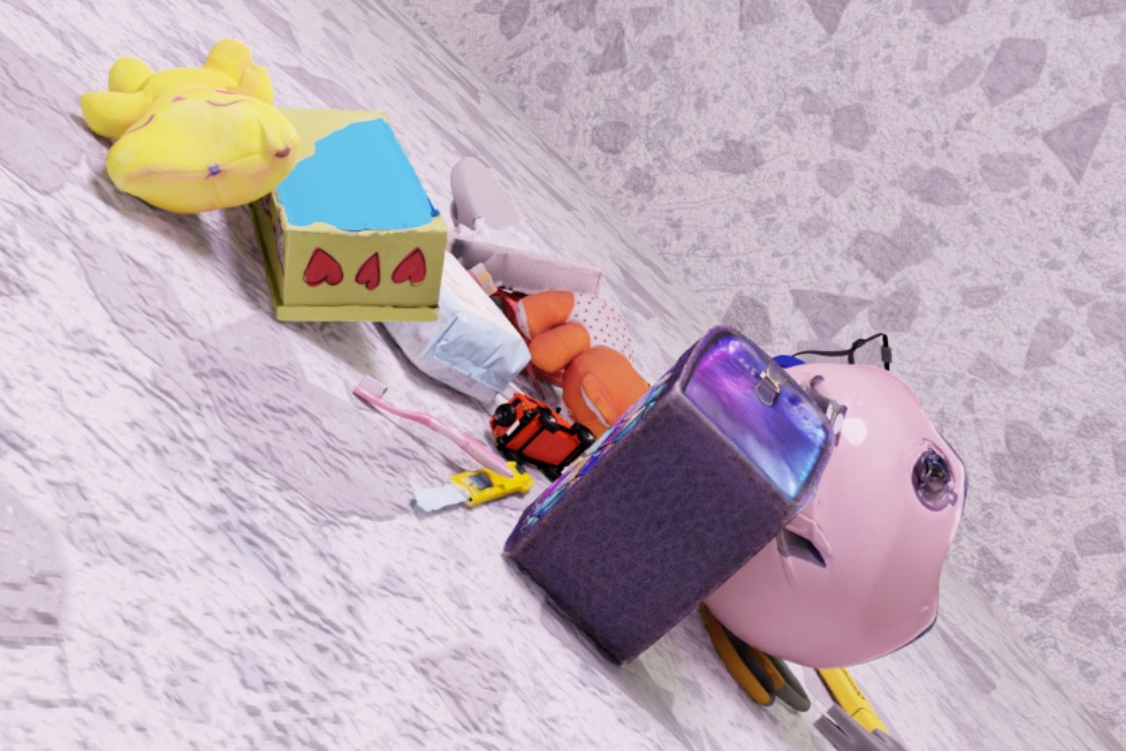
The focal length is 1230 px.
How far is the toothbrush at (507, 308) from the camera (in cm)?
116.3
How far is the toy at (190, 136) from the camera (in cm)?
87.5
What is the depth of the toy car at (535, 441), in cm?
101.9
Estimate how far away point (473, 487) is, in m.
0.865
